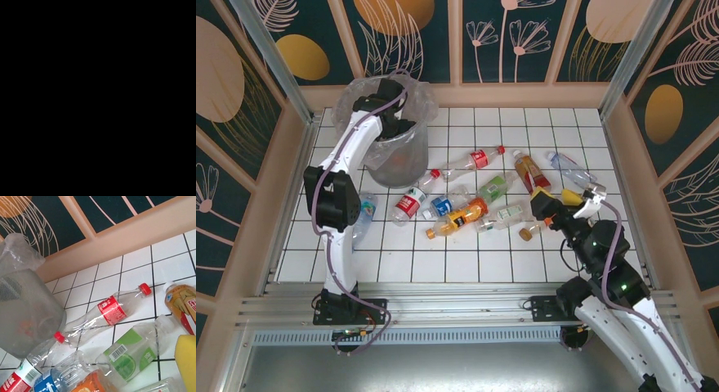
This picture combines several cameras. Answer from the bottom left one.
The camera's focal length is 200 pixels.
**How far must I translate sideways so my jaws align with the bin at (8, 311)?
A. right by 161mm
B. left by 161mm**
B.

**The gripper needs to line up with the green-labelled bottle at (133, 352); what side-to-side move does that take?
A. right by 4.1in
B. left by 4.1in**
A.

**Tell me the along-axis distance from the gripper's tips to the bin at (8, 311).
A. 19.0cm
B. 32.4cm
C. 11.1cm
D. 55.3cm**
B.

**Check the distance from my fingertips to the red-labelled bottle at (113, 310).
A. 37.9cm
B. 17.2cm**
A.

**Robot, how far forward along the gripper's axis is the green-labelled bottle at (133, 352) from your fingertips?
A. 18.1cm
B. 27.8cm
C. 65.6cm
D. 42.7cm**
A.

